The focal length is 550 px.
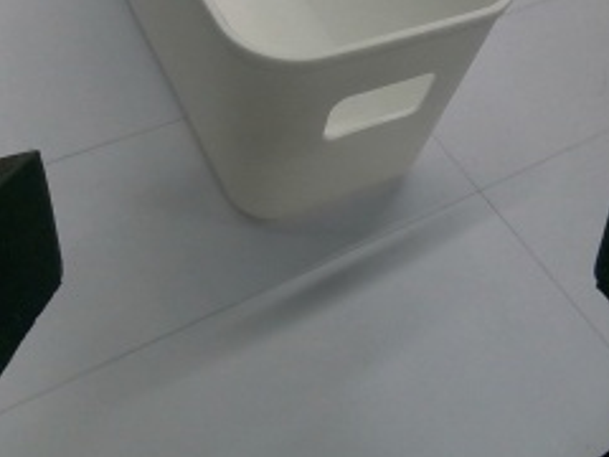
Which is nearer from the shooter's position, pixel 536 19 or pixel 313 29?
pixel 313 29

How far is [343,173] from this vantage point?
0.213 m

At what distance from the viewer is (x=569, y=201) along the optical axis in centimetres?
25.0

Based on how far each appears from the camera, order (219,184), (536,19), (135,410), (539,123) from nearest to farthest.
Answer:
(135,410), (219,184), (539,123), (536,19)

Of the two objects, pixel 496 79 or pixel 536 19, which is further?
pixel 536 19

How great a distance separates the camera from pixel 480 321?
0.215 metres

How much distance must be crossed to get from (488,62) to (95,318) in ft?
0.760

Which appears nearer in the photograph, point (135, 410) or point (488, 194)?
point (135, 410)

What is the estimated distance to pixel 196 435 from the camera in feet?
0.596

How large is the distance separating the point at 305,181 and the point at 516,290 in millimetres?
97

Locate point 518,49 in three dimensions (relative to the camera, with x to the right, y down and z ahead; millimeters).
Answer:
(117, -98, 301)

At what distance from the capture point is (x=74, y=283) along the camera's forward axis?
0.669 ft

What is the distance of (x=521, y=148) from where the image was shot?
0.263 meters

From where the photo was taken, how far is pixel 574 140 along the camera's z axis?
0.885 feet

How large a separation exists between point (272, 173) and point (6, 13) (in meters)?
0.184

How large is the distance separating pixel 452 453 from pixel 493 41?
21.7 cm

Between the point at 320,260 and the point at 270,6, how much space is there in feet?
0.505

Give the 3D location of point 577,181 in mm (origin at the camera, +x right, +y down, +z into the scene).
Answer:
(126, -22, 257)

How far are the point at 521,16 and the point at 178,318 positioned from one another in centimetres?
25.8

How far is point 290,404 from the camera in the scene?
19.0 centimetres

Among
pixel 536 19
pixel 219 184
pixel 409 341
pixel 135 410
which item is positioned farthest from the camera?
pixel 536 19

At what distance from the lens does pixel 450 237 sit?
0.233m

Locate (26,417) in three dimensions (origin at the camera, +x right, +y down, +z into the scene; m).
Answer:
(-0.091, 0.062, 0.178)
